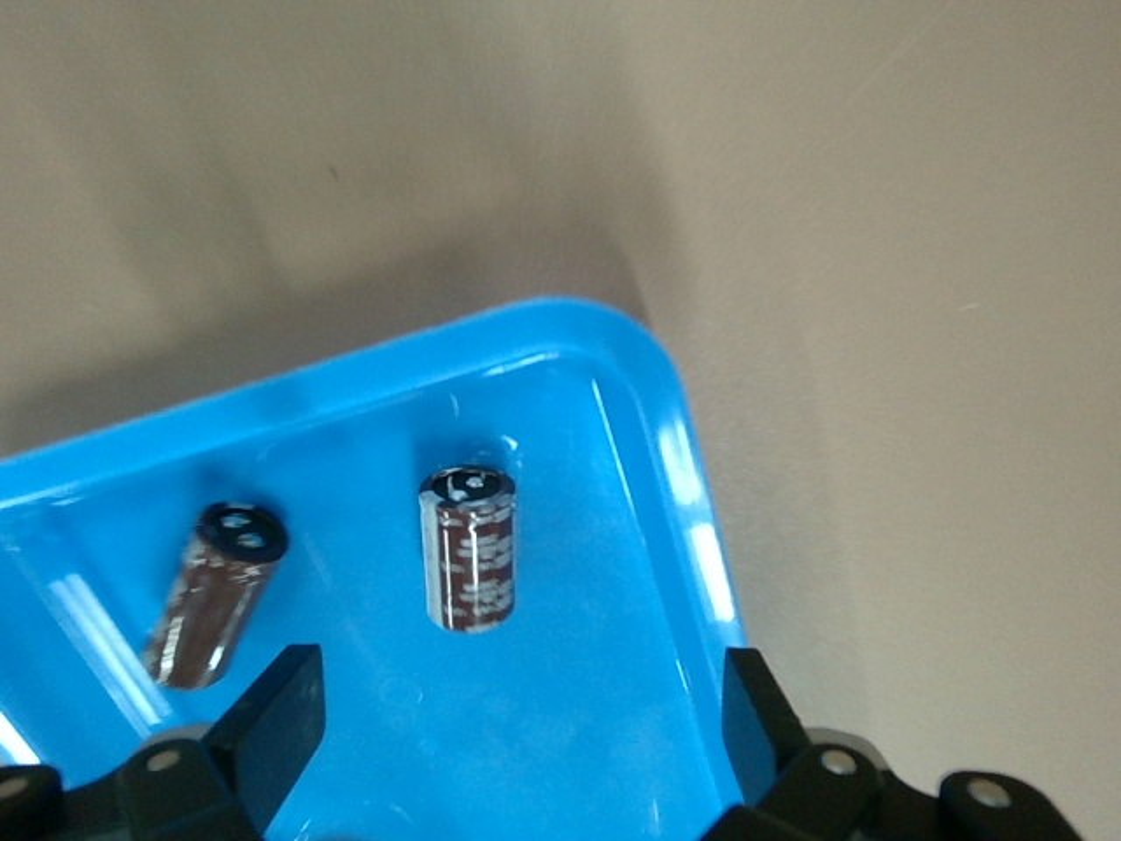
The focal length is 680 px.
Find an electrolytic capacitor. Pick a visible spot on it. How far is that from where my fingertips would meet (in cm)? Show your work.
Where the fingertips would meet: pixel (523, 684), depth ≈ 16.4 cm
Electrolytic capacitor: pixel (470, 547), depth ≈ 21.2 cm
Forward = object depth - fingertip depth = 21.2 - 16.4 = 4.8 cm
Right of the fingertips ≈ -2.0 cm
Down from the fingertips ≈ -2.5 cm
Total distance = √(forward² + right² + down²) = √(4.8² + (-2.0)² + (-2.5)²) = 5.8 cm
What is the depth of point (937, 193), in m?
0.195
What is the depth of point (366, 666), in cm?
25.8
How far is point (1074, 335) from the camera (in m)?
0.211
